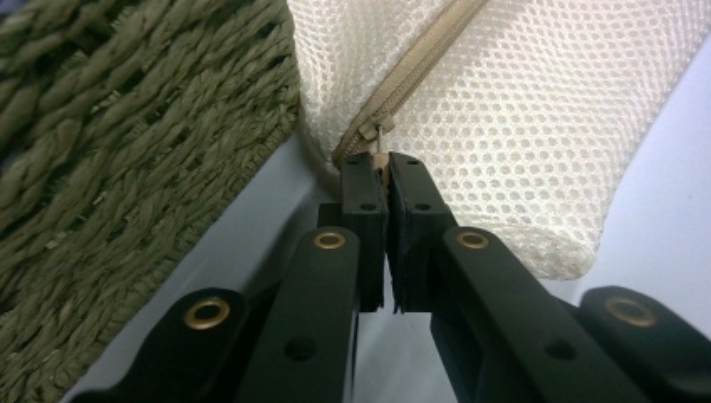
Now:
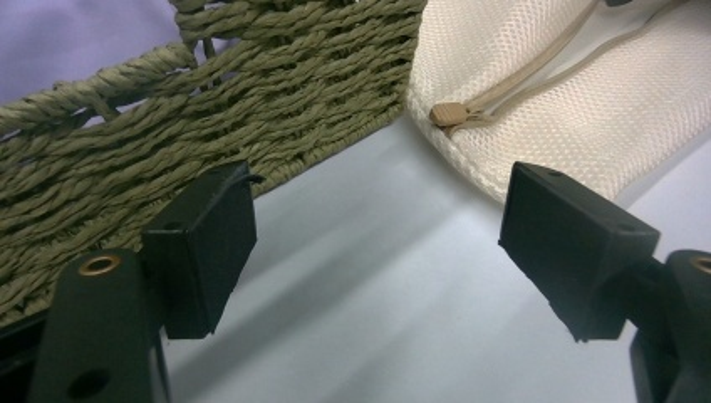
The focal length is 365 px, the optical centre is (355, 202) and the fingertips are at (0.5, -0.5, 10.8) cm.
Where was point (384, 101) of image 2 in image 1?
[269, 121]
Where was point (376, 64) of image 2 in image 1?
[231, 86]
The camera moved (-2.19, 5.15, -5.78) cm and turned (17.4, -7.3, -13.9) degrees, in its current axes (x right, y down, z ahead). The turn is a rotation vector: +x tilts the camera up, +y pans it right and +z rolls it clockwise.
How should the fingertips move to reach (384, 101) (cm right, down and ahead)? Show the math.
In image 1: (269, 121)
Lens distortion: small
Without the rotation = (269, 121) rotated by (-17.4, 7.3, 13.9) degrees = (326, 221)
Disparity in y = 221 − 101 = 120 px
Pixels from centre = 221 − 202 = 19 px
Depth = (focal length × move down − pixels from centre × move ahead) / disparity = (365 × 5.15 − 19 × (-5.78)) / 120 = (1879.75 − (-109.82)) / 120 = 1989.57 / 120 = 16.6 cm
Right of the camera = (x − centre x) × depth / focal length = (384 − 355) × 16.6 / 365 = 1.3 cm
Down from the camera = (y − centre y) × depth / focal length = (101 − 202) × 16.6 / 365 = -4.6 cm
Offset = (right, down, depth) − fingertips = (1.3, -4.6, 16.6) − (0.5, -0.5, 10.8) = (0.8, -4.1, 5.8) cm
Between the fingers? no
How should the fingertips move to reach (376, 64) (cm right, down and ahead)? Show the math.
In image 1: (231, 86)
Lens distortion: small
Without the rotation = (231, 86) rotated by (-17.4, 7.3, 13.9) degrees = (302, 183)
Disparity in y = 183 − 64 = 119 px
Pixels from centre = 183 − 202 = -19 px
Depth = (focal length × move down − pixels from centre × move ahead) / disparity = (365 × 5.15 − (-19) × (-5.78)) / 119 = (1879.75 − 109.82) / 119 = 1769.93 / 119 = 14.9 cm
Right of the camera = (x − centre x) × depth / focal length = (376 − 355) × 14.9 / 365 = 0.9 cm
Down from the camera = (y − centre y) × depth / focal length = (64 − 202) × 14.9 / 365 = -5.6 cm
Offset = (right, down, depth) − fingertips = (0.9, -5.6, 14.9) − (0.5, -0.5, 10.8) = (0.4, -5.1, 4.1) cm
Between the fingers? no
